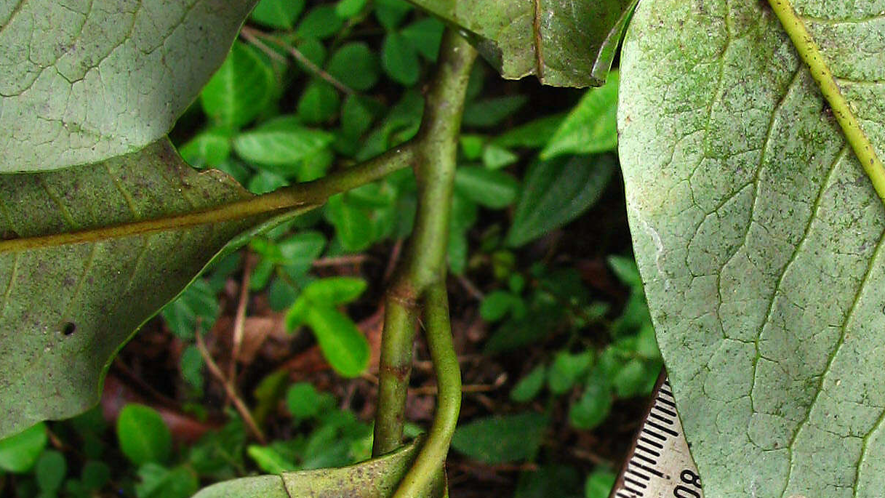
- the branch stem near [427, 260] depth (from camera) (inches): 10.5
